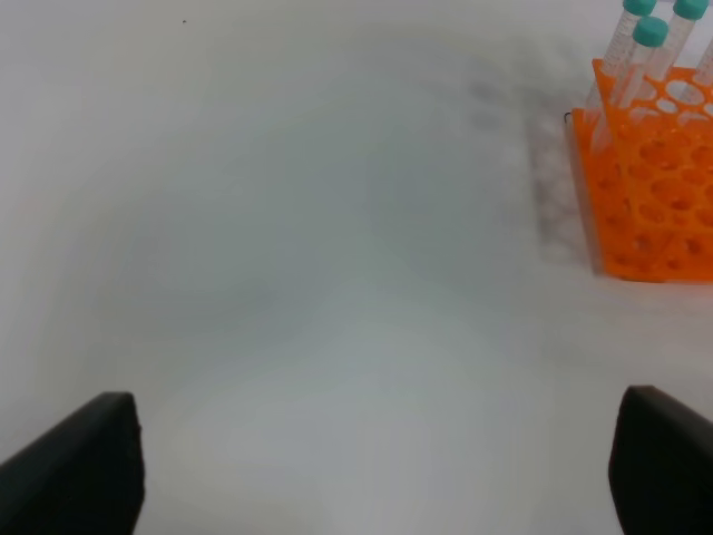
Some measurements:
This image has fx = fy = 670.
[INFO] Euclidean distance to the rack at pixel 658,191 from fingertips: 0.374 m
